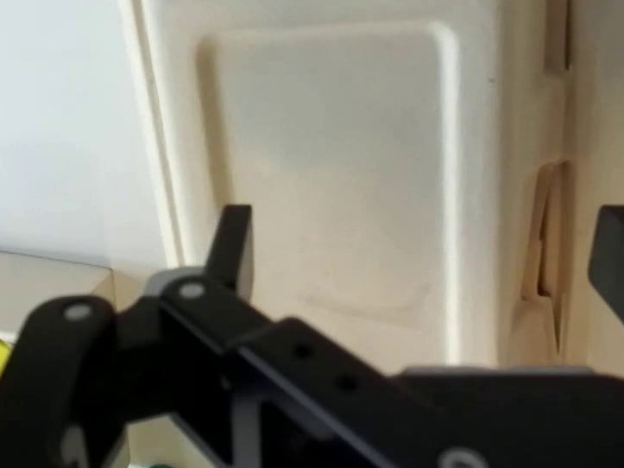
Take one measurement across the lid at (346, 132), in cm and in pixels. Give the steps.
Actual size ~ 13.9 cm
Endpoints: (151, 142), (564, 121)
Size in pixels = sqrt((564 - 151)**2 + (142 - 121)**2) = 414 px
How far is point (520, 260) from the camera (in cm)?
21.6
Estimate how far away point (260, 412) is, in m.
0.093
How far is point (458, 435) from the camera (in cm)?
7.3
